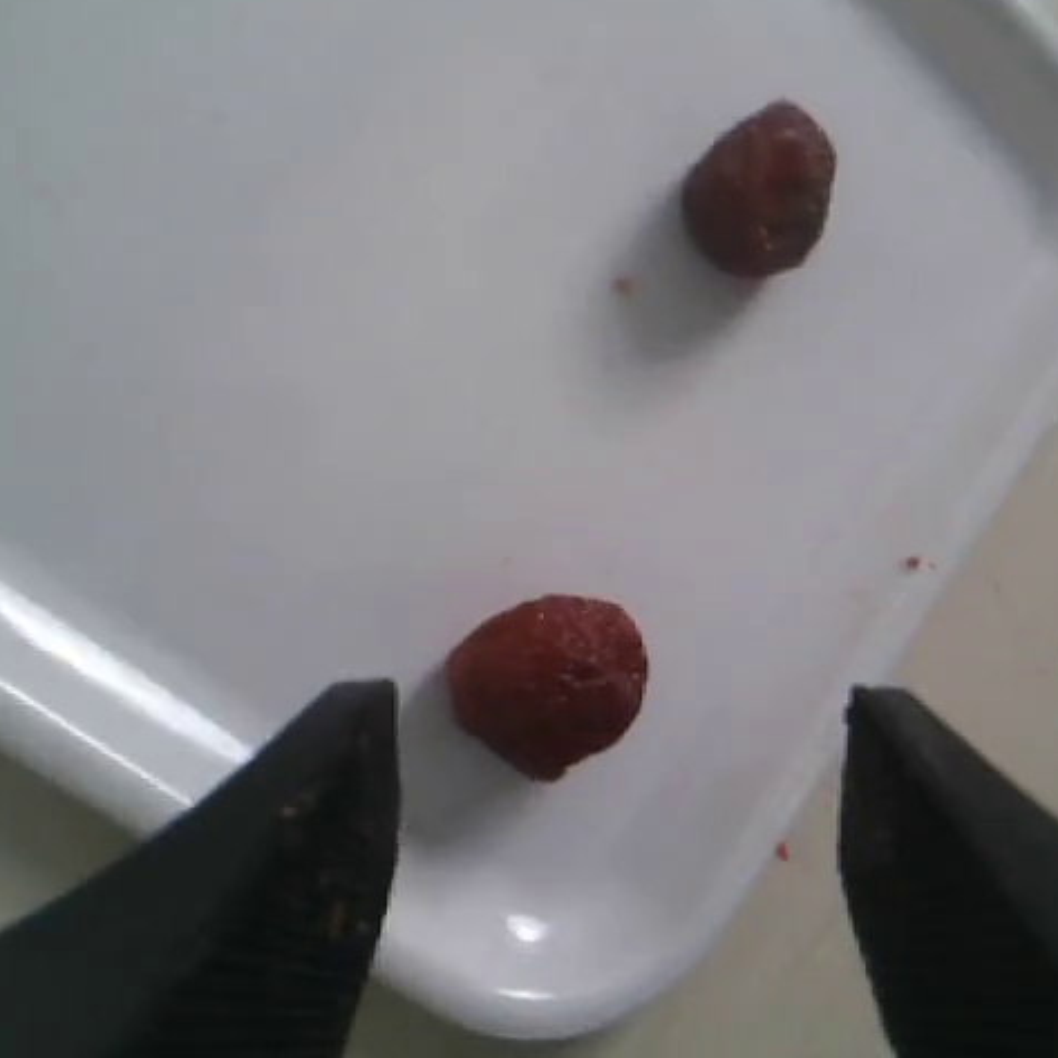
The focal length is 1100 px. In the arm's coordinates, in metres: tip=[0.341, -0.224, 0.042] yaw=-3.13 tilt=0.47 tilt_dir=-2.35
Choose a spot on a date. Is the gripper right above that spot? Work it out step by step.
Date: at (546, 685)
Where the gripper would land: (545, 691)
Error right in the picture ≈ 0.001 m
Error up in the picture ≈ 0.001 m
Picture right, in the arm's axes = (cos(yaw), sin(yaw)) = (cos(-3.13), sin(-3.13)) = (-1.000, -0.012)
Picture up, in the arm's axes = (-sin(yaw), cos(yaw)) = (0.012, -1.000)
Move = error right × picture right + error up × picture up = 0.001 × (-1.000, -0.012) + 0.001 × (0.012, -1.000) = (-0.001, -0.001) m
New position = tip + move = (0.341, -0.224) + (-0.001, -0.001) = (0.340, -0.225) m
Length of the move = √((-0.001)² + (-0.001)²) = 0.001 m
Lined up (within 0.02 m)? 0.001 < 0.02, so yes
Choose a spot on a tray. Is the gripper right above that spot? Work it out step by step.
Tray: at (43, 658)
Where the gripper would land: (545, 691)
Error right in the picture ≈ -0.064 m
Error up in the picture ≈ 0.006 m
Picture right, in the arm's axes = (cos(yaw), sin(yaw)) = (cos(-3.13), sin(-3.13)) = (-1.000, -0.012)
Picture up, in the arm's axes = (-sin(yaw), cos(yaw)) = (0.012, -1.000)
Move = error right × picture right + error up × picture up = -0.064 × (-1.000, -0.012) + 0.006 × (0.012, -1.000) = (0.064, -0.005) m
New position = tip + move = (0.341, -0.224) + (0.064, -0.005) = (0.405, -0.229) m
Length of the move = √(0.064² + (-0.005)²) = 0.064 m
Lined up (within 0.02 m)? 0.064 ≥ 0.02, so no
